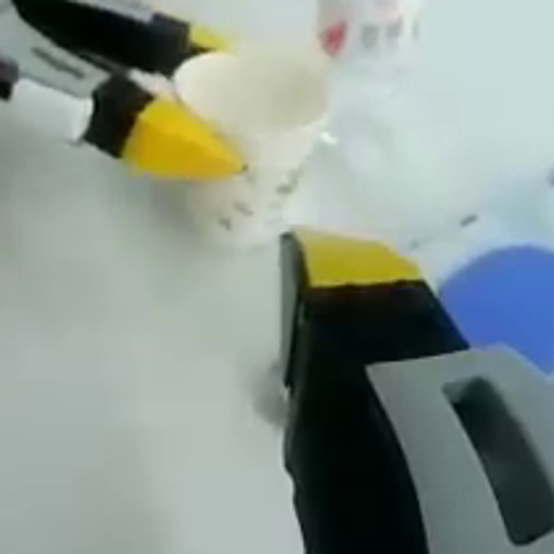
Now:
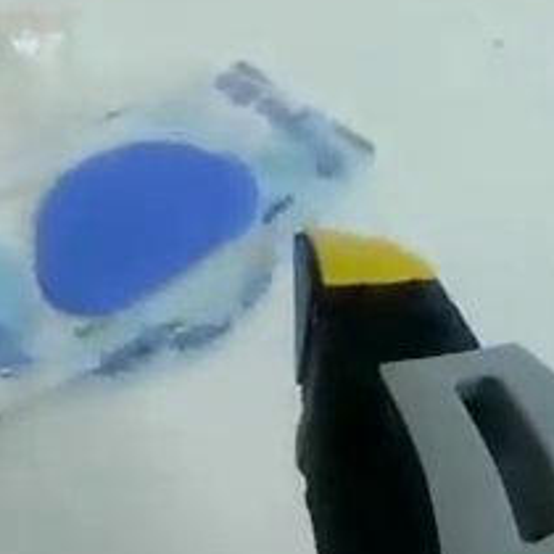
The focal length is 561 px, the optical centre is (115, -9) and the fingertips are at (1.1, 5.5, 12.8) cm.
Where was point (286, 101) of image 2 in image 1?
out of view
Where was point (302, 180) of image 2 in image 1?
out of view
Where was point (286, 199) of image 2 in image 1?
out of view
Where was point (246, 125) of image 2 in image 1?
out of view
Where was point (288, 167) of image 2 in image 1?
out of view
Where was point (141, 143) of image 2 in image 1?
[502, 249]
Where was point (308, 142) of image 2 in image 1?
out of view
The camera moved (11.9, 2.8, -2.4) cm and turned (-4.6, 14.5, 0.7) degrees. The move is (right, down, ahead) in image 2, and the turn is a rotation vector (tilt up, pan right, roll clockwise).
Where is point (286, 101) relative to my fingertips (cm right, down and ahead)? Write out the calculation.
Same point in image 1: out of view, so can't triangulate
Estimated depth ≈ 28.9 cm
Right of the camera ≈ 9.2 cm
Down from the camera ≈ 6.0 cm
Offset = (right, down, depth) - fingertips = (9.2, 6.0, 28.9) - (1.1, 5.5, 12.8) = (8.1, 0.5, 16.1) cm
If I closed now, would that point be between the fingertips? no
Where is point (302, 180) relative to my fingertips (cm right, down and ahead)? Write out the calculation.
Same point in image 1: out of view, so can't triangulate
Estimated depth ≈ 25.3 cm
Right of the camera ≈ 9.2 cm
Down from the camera ≈ 9.3 cm
Offset = (right, down, depth) - fingertips = (9.2, 9.3, 25.3) - (1.1, 5.5, 12.8) = (8.1, 3.8, 12.5) cm
If I closed now, would that point be between the fingertips? no
